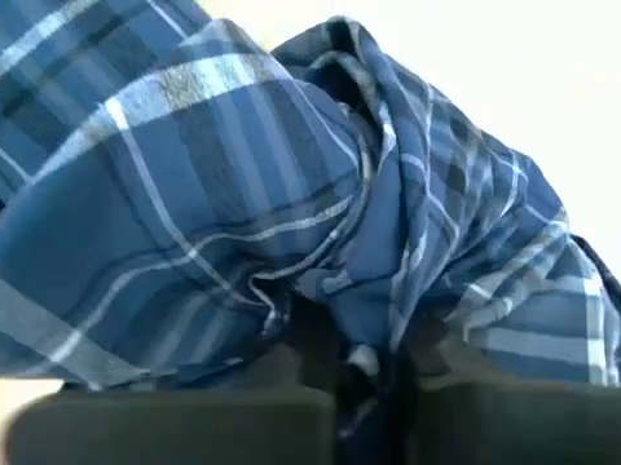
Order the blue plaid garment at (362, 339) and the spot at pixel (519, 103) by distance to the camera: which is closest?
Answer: blue plaid garment at (362, 339)
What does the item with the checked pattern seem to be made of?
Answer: Soft woven fabric
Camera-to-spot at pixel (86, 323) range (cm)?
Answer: 8.1
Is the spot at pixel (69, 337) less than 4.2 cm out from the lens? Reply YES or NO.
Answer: NO
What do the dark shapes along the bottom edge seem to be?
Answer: They look like the dark jaws of the gripper.
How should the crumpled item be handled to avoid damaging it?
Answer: Lift it gently without pulling hard
